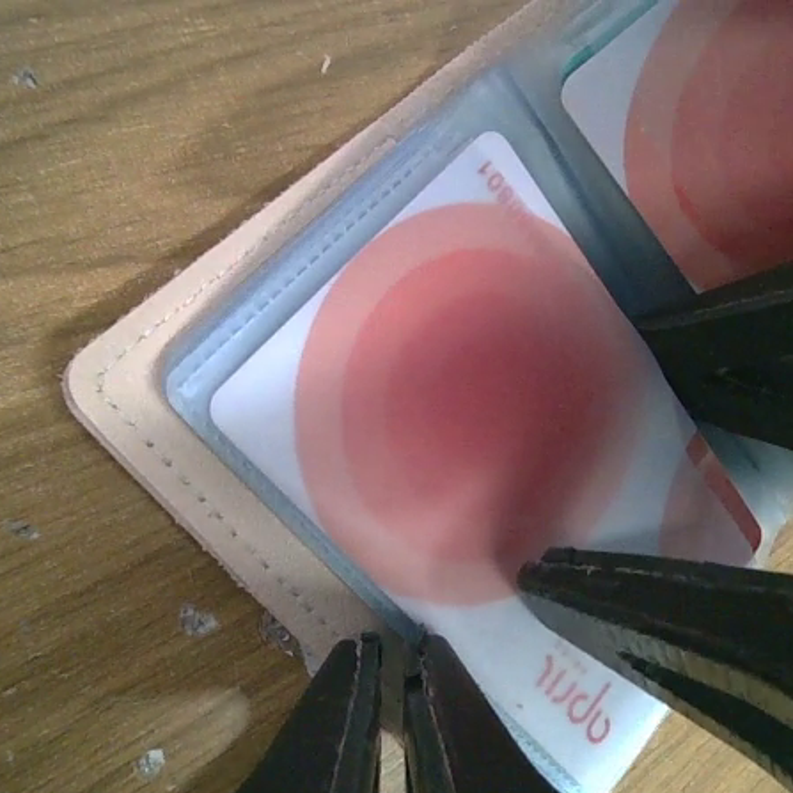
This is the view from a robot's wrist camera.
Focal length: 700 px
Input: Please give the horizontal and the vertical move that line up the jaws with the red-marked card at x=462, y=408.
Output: right by 0.4 inches and up by 1.3 inches
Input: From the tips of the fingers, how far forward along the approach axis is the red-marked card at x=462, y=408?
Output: 0.6 inches
